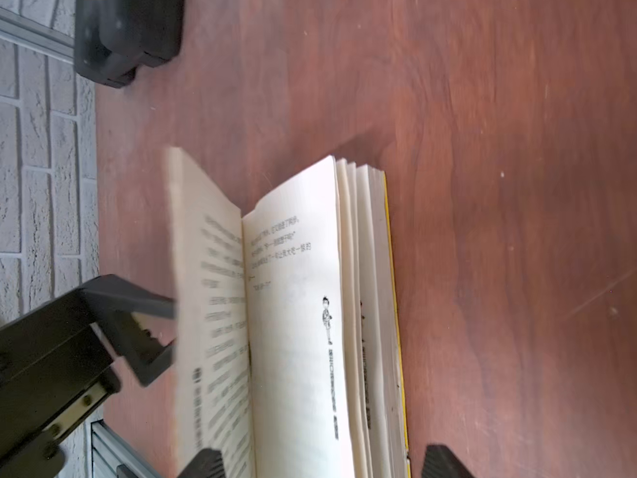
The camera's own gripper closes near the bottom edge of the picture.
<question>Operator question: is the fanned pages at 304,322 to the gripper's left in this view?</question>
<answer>Yes</answer>
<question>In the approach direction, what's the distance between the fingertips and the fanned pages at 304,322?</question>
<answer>8.4 cm</answer>
